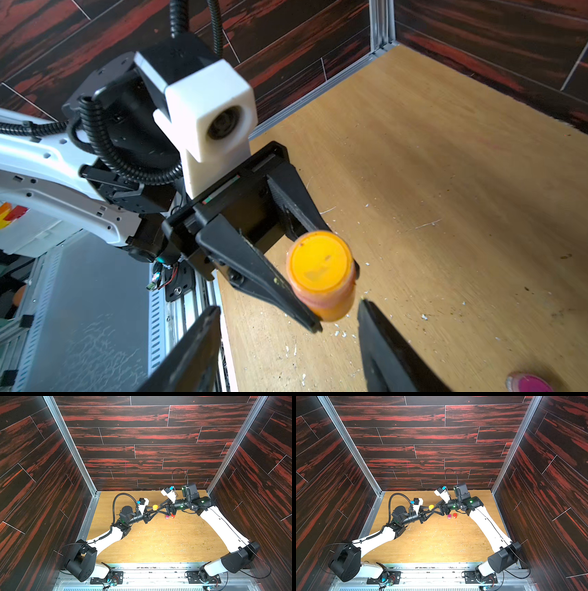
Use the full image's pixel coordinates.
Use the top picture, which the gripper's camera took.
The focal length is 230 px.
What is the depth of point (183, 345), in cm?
7.4
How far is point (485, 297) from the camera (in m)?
0.322
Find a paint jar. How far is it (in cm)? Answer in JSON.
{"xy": [324, 301], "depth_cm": 11.0}
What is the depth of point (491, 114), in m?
0.452
